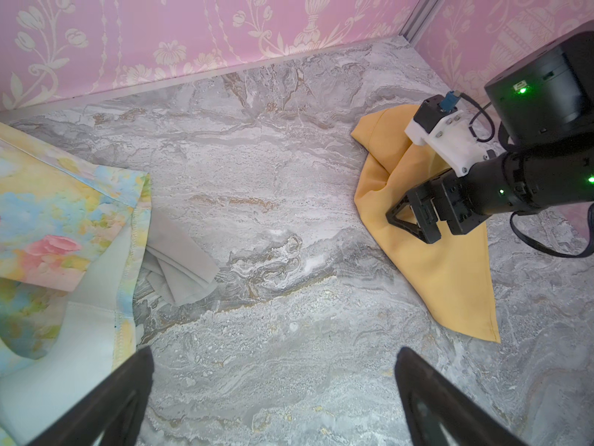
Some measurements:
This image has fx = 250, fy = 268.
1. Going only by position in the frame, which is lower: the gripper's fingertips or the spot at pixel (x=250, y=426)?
In the frame, the spot at pixel (x=250, y=426) appears lower than the gripper's fingertips.
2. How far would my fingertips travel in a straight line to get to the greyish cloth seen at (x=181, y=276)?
The greyish cloth seen at (x=181, y=276) is 21.5cm away.
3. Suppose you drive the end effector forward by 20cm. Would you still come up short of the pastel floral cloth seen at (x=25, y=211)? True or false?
False.
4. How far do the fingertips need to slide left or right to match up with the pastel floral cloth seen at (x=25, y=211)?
Roughly 20.9cm to the left for the pastel floral cloth seen at (x=25, y=211).
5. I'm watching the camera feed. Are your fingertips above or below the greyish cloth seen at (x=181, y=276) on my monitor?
The fingertips appear below the greyish cloth seen at (x=181, y=276) in the photo.
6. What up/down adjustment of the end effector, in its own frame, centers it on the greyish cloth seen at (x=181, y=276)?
The gripper's vertical error to the greyish cloth seen at (x=181, y=276), expressed in its own frame, is 9.2cm down.
